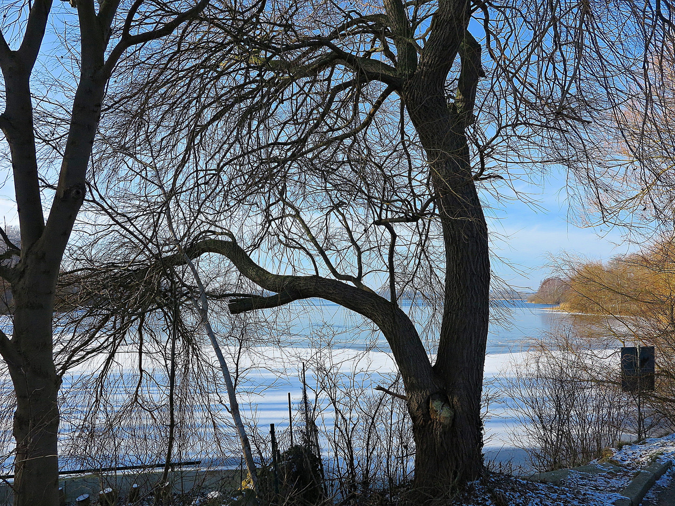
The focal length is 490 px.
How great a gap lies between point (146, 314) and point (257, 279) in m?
1.39

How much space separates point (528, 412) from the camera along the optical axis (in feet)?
32.2

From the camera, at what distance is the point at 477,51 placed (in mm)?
5684

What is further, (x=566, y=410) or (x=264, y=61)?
(x=566, y=410)

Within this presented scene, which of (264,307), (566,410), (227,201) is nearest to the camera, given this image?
(227,201)

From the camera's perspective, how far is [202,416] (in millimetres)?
5507

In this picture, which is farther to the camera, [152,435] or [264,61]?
[152,435]

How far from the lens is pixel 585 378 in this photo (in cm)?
1073

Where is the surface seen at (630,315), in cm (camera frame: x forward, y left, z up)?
(1132, -684, -146)

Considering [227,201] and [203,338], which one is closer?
[227,201]

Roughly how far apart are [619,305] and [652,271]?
4.18ft

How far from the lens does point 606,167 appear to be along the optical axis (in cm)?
497

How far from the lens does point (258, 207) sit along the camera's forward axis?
4.69m

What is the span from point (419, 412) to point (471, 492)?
90 centimetres

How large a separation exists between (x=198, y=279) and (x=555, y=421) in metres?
8.11

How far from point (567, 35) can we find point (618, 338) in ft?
33.2

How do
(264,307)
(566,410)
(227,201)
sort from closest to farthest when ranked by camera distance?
(227,201)
(264,307)
(566,410)

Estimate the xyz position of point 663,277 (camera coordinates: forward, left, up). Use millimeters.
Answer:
(11632, -7812, -579)

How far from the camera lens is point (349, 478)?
544 centimetres

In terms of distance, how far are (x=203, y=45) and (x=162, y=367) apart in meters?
3.84

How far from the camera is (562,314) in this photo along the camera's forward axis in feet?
53.7

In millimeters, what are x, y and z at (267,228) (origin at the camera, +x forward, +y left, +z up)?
(4845, 688, 243)

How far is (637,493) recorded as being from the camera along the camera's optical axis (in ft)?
16.7
